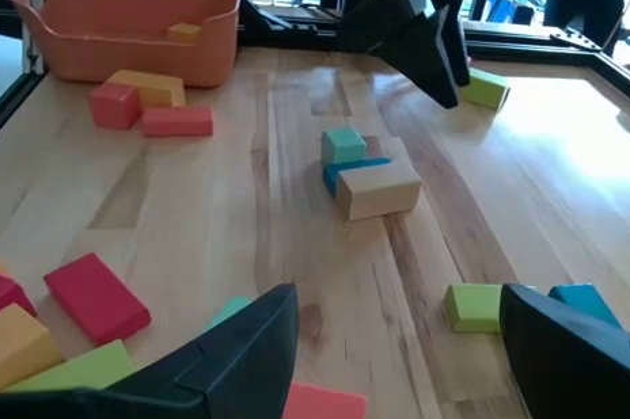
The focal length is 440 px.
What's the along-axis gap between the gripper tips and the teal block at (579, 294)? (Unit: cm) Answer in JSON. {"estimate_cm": 14.8}
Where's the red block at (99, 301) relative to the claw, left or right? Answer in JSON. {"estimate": "left"}
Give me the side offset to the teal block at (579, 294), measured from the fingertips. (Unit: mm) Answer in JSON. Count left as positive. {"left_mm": -123}
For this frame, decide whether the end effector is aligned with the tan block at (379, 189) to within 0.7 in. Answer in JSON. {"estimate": false}
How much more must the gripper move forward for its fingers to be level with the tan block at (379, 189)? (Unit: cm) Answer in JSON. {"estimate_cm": 22.7}
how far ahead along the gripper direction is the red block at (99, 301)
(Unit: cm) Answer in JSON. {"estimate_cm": 11.9}
